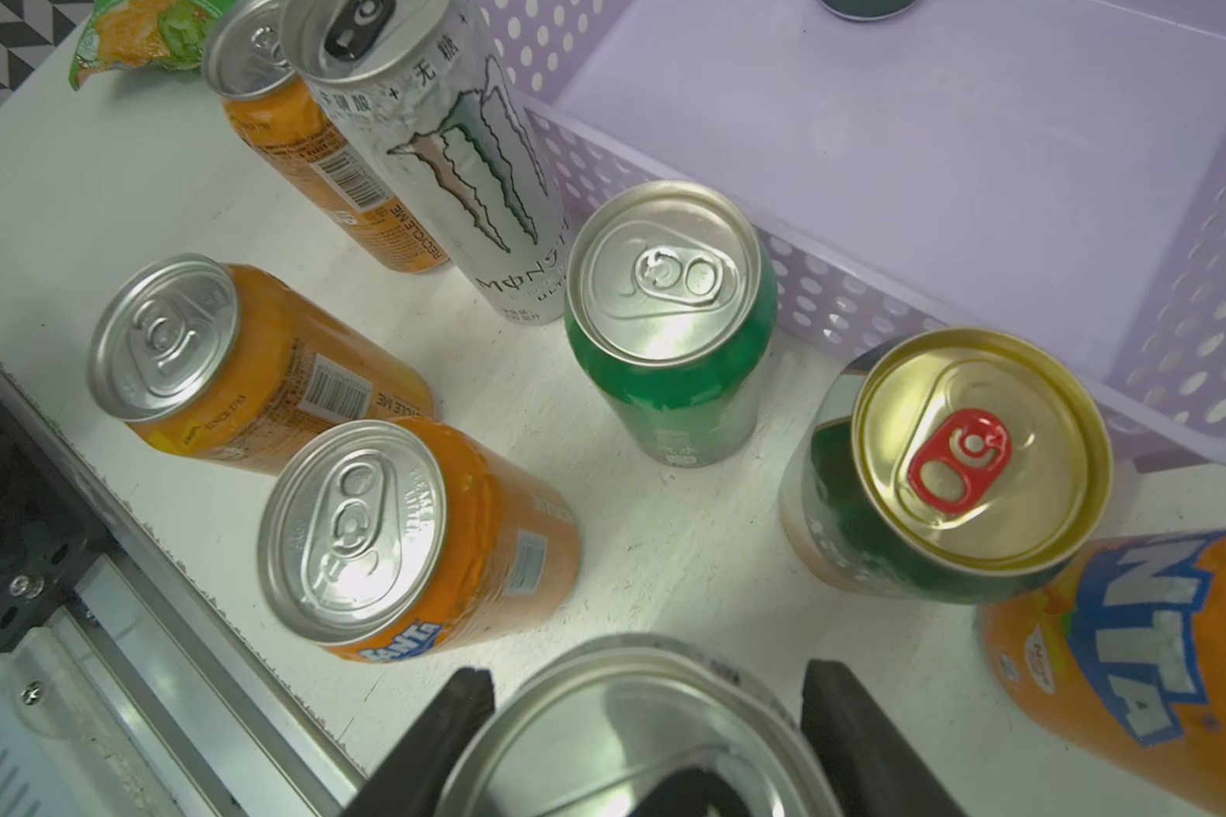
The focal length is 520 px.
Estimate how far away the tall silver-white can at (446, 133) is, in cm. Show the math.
True span ≈ 4.9 cm
Opposite edges: (381, 174), (512, 93)
Span in pixels = √((512 - 381)² + (174 - 93)²) = 154 px
Depth = focal length · true span / span in pixels = 520 · 4.9 / 154 = 16.5 cm
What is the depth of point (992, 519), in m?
0.114
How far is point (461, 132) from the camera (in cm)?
16.0
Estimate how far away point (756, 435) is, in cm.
23.8
